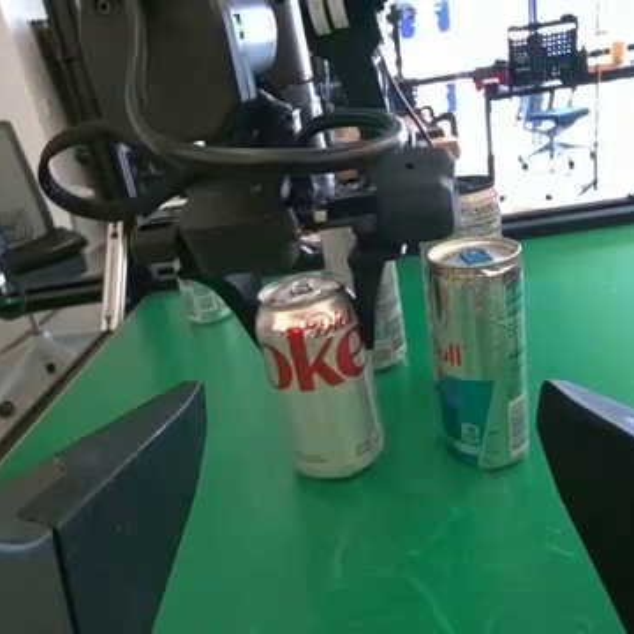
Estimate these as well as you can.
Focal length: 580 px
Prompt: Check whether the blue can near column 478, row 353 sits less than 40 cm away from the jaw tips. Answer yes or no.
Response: Yes

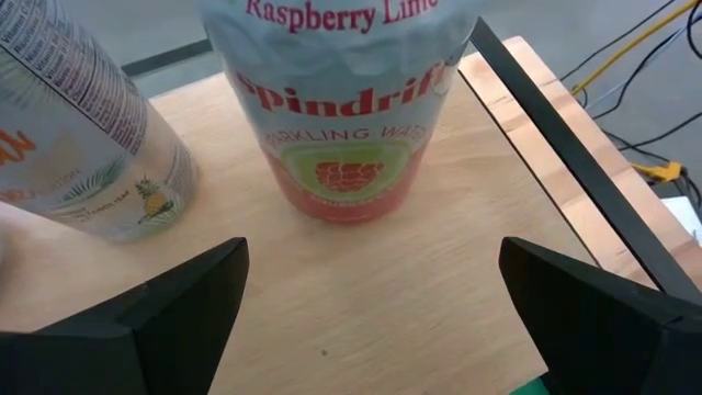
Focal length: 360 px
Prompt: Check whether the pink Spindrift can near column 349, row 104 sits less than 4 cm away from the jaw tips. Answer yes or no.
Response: No

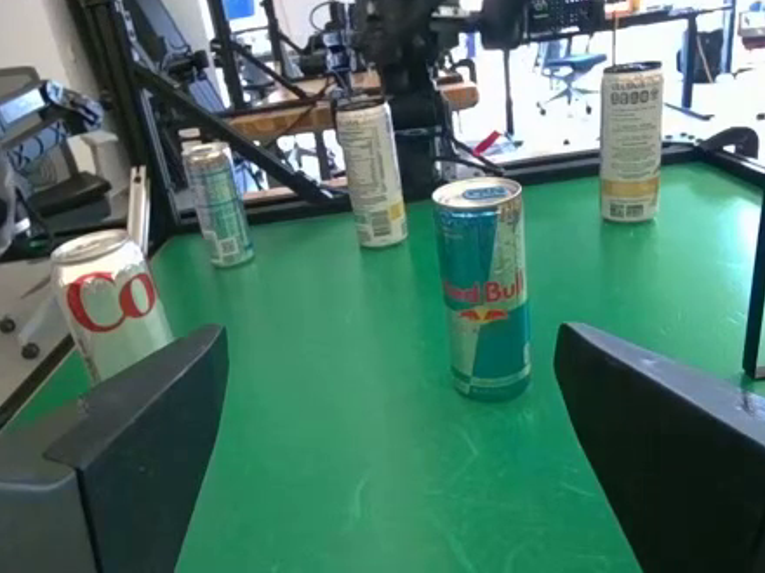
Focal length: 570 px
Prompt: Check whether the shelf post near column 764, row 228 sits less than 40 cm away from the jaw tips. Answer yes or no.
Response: Yes

